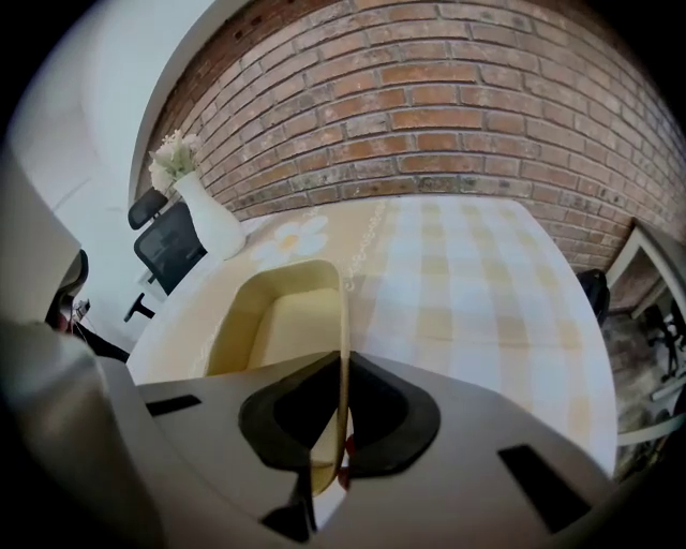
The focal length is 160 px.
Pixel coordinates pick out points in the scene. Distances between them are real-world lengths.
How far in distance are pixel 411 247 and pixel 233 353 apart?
0.239m

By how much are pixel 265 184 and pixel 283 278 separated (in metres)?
0.594

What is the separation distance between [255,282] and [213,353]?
0.081 meters

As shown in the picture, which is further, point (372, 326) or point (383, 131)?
point (383, 131)

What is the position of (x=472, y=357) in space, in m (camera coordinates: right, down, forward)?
(0.099, 0.065, 0.099)

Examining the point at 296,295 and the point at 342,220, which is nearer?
the point at 296,295

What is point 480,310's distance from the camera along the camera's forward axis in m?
0.121

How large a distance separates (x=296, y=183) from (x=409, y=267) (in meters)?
0.533

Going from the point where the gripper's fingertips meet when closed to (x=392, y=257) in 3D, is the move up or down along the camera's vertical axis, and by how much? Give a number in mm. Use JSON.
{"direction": "up", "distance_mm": 73}

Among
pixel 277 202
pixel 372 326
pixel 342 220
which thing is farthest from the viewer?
pixel 277 202

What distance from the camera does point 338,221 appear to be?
30.8 cm

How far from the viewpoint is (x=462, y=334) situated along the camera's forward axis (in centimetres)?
11.4

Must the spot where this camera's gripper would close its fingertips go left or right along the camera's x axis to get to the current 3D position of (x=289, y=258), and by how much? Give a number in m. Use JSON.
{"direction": "left", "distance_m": 0.085}

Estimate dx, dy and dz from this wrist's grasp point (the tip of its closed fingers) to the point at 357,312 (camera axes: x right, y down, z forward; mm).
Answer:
(20, -14, 52)

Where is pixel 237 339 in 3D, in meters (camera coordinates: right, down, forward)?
(-0.108, 0.066, 0.138)

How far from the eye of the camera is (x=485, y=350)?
0.098 meters

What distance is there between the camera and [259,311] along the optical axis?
0.162m

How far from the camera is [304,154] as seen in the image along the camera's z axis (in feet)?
1.451

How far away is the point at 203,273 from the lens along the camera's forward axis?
331 millimetres

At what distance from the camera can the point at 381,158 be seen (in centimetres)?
39.5

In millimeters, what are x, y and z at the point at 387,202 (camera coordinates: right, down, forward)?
(88, -149, 314)

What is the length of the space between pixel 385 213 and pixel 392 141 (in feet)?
0.856

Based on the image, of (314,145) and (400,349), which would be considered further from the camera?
(314,145)

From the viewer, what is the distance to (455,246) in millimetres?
183

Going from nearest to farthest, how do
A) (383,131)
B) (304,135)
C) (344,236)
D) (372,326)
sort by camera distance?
(372,326) → (344,236) → (383,131) → (304,135)

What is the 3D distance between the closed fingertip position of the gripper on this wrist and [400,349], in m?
0.056

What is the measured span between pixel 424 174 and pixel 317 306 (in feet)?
1.531
